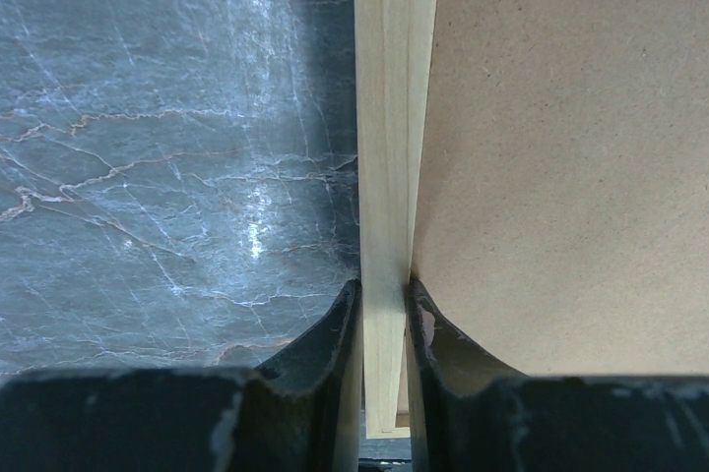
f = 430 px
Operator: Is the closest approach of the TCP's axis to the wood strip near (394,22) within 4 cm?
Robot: no
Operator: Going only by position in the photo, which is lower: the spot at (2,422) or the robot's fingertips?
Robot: the spot at (2,422)
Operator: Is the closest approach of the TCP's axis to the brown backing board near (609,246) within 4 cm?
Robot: no
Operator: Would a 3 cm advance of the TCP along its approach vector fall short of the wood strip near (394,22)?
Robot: no
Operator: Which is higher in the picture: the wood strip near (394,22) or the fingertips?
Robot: the wood strip near (394,22)
